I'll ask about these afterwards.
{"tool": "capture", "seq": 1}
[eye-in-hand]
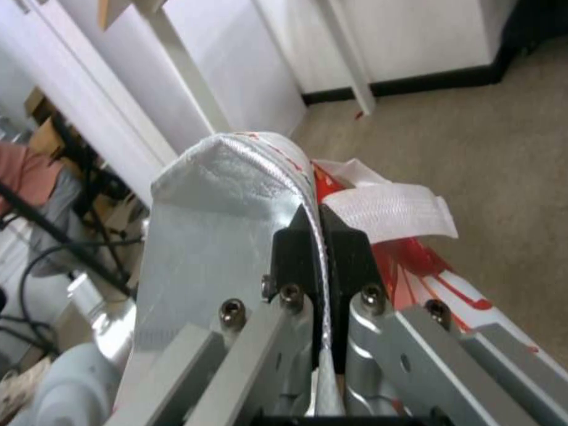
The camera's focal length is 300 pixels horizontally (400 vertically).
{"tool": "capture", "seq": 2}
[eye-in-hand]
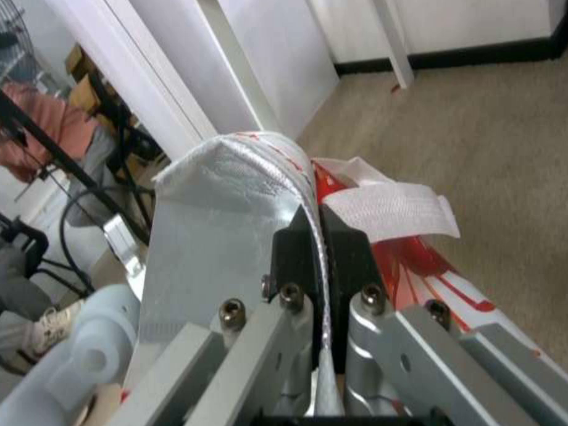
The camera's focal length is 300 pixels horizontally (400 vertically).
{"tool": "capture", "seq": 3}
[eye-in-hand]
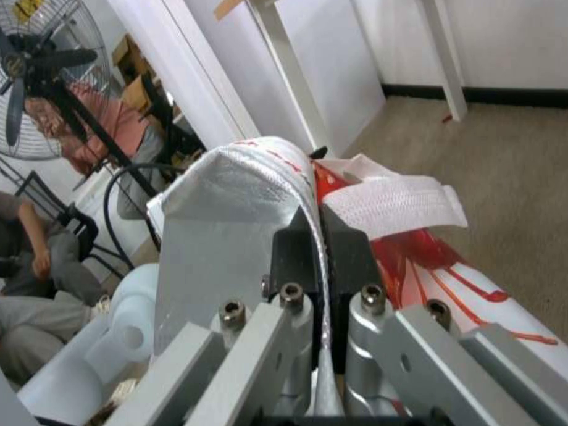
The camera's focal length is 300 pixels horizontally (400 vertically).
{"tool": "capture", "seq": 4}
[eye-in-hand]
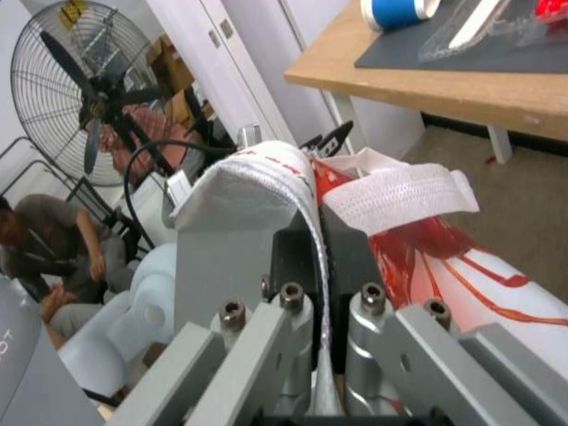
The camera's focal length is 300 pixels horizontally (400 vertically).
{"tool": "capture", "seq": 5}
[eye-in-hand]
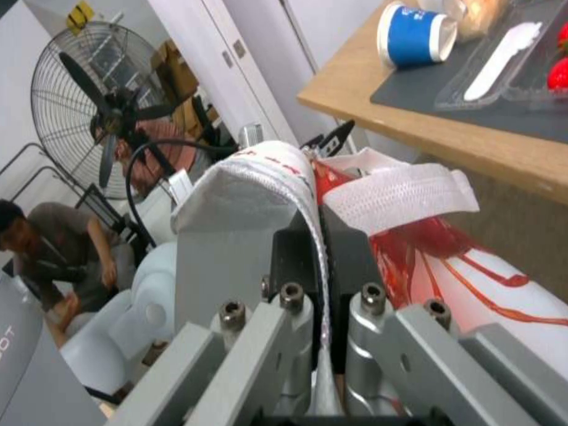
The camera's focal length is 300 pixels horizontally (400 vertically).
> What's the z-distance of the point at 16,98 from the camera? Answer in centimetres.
269.7 centimetres.
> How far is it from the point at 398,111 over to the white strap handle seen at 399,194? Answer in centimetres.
37.3 centimetres.
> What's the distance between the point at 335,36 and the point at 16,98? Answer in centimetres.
299.7 centimetres.
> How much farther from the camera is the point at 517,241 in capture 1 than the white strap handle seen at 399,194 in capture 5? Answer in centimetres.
43.2 centimetres.
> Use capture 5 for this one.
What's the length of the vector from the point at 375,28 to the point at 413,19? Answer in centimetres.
34.0 centimetres.
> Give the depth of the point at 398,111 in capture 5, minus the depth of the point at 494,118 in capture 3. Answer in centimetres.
-50.0 centimetres.
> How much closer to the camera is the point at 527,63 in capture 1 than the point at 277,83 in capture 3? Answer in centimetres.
48.6 centimetres.
